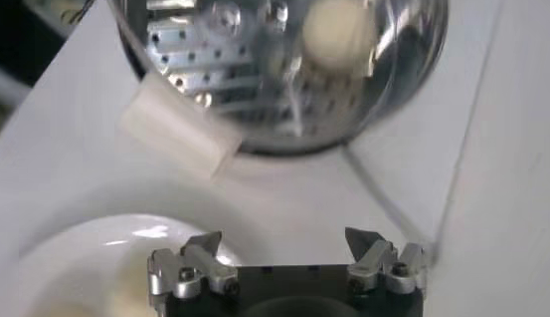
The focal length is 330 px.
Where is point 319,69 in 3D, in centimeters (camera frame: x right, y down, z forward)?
(4.5, -8.9, 33.2)

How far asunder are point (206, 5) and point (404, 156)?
35.3cm

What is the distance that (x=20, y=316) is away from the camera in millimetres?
345

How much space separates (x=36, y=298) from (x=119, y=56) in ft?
1.007

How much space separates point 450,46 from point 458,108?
0.113 meters

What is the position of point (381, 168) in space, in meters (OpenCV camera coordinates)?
(0.159, 0.016, 0.491)

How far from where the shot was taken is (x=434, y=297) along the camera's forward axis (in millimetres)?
459

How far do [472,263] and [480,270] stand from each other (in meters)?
0.017

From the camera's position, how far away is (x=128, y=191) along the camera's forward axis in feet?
1.339

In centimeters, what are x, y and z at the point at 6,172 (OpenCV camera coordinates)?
(-31.7, 1.7, 38.2)

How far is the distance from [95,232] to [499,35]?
2.381 ft

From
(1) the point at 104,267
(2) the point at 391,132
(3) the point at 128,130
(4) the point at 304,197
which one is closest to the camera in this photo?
(3) the point at 128,130

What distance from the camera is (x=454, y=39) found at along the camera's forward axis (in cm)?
57.3

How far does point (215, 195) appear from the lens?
43.0cm

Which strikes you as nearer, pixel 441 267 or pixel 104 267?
pixel 104 267

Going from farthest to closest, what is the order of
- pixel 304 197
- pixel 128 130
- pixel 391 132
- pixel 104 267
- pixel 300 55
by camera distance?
pixel 391 132
pixel 304 197
pixel 104 267
pixel 300 55
pixel 128 130

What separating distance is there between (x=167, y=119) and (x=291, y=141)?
11.1 centimetres

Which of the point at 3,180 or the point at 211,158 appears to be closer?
the point at 211,158

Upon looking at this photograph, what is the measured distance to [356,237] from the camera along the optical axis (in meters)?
0.210

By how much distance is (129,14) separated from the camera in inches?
11.59

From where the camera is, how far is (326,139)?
0.303 metres

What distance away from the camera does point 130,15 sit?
0.969 ft

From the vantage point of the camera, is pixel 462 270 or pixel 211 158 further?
pixel 462 270
